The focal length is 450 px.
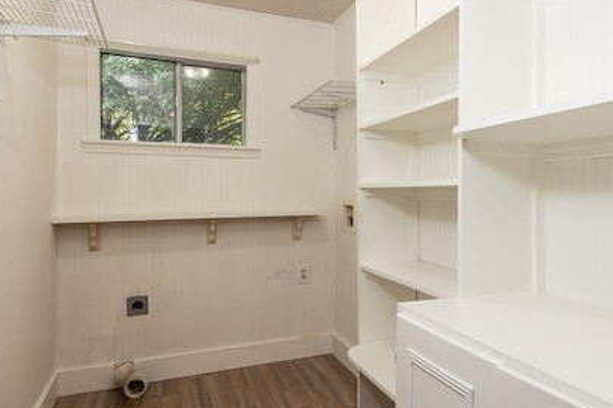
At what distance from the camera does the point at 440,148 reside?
6.69 feet

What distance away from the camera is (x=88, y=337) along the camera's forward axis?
2961 millimetres

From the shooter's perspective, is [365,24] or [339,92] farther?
[339,92]

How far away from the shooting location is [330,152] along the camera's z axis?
3346 millimetres

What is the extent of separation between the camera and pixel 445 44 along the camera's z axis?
1.75 m

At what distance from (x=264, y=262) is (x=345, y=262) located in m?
0.57

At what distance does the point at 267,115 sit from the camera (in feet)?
10.6

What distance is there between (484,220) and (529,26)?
0.62 metres

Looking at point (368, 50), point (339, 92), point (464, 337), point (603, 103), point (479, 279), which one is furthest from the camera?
point (339, 92)

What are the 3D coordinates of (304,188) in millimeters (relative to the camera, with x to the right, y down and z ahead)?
(7, -112, 3308)

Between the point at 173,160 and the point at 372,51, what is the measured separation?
154 centimetres

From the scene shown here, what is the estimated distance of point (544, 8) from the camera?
128cm

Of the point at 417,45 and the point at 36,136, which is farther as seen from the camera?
the point at 36,136

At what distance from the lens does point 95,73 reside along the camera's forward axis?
2947mm

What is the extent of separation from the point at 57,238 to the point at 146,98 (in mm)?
1004

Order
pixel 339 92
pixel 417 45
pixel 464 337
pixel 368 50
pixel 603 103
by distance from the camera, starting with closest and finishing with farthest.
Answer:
pixel 603 103 → pixel 464 337 → pixel 417 45 → pixel 368 50 → pixel 339 92

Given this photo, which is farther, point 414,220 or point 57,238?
point 57,238

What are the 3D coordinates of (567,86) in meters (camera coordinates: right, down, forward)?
(0.77, -0.35, 1.21)

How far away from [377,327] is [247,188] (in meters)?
1.42

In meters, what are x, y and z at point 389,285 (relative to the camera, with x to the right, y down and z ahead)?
(0.43, 0.41, 2.25)

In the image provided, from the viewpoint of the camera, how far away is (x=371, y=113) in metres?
2.18

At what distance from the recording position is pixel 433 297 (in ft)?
5.62

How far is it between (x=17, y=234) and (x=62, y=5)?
4.08 ft
